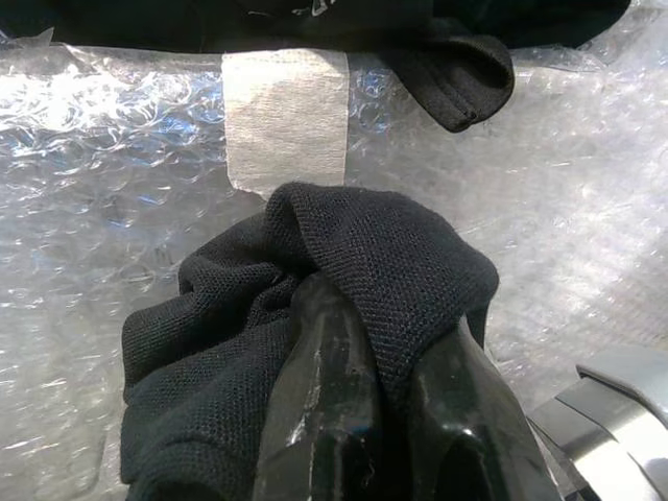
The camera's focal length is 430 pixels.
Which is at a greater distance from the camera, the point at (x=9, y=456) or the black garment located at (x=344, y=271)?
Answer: the point at (x=9, y=456)
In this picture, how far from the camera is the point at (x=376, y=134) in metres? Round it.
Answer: 0.13 meters
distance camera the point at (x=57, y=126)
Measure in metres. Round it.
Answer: 0.11 meters
